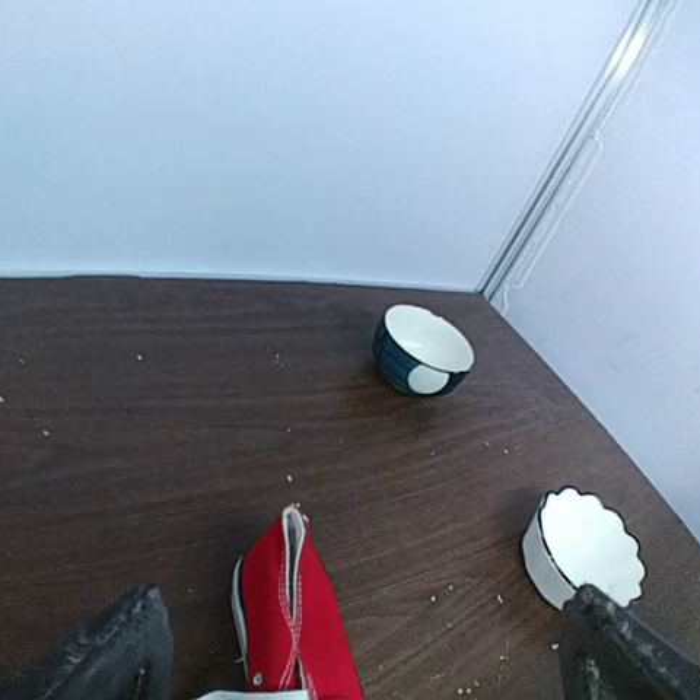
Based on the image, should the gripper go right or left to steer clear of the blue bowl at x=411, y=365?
Left
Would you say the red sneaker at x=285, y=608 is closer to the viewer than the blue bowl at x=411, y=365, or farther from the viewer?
Closer
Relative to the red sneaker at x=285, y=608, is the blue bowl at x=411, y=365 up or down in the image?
Up
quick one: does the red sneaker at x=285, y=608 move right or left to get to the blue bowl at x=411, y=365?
Right
